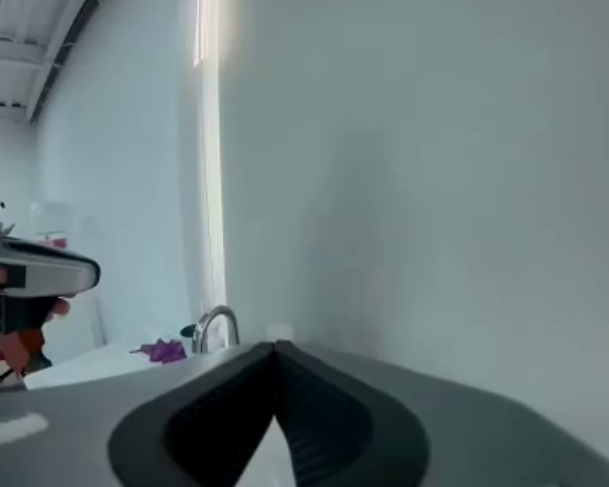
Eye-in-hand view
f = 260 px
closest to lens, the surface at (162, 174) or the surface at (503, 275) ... surface at (503, 275)
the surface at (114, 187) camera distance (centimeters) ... 102
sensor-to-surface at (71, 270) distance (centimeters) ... 16
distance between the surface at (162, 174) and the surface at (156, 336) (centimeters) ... 62
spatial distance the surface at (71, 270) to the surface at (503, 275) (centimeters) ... 75
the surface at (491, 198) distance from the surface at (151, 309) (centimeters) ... 123
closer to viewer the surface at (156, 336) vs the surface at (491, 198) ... surface at (491, 198)
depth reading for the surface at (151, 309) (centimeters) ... 99
